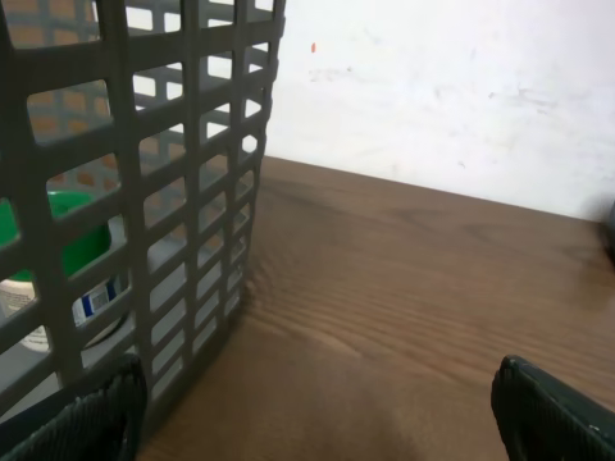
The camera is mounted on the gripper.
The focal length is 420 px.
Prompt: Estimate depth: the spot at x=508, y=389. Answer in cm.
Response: 8.8 cm.

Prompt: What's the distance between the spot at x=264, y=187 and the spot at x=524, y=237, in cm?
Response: 33.4 cm.

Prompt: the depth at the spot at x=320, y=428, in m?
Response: 0.269 m.

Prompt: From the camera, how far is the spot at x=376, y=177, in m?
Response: 0.624 m.

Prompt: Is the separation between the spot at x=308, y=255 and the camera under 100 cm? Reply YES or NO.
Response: YES.

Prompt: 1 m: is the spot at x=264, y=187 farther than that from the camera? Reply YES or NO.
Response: NO.

